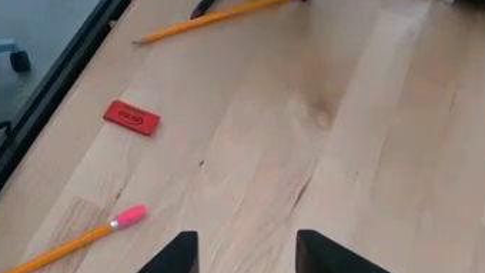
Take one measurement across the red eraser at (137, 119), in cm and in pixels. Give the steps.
Physical size ≈ 4.8 cm
Opposite edges: (108, 108), (156, 127)
Size in pixels = √((156 − 108)² + (127 − 108)²) = 52 px
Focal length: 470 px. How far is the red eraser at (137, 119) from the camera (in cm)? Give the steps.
Distance from the camera = focal length × physical size ÷ size in pixels = 470 × 4.8 ÷ 52 = 43.4 cm
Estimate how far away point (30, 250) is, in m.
0.373
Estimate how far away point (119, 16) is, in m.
0.483
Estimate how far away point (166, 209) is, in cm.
38.7
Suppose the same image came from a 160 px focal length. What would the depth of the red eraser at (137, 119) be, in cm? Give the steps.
Distance from the camera = focal length × physical size ÷ size in pixels = 160 × 4.8 ÷ 52 = 14.8 cm
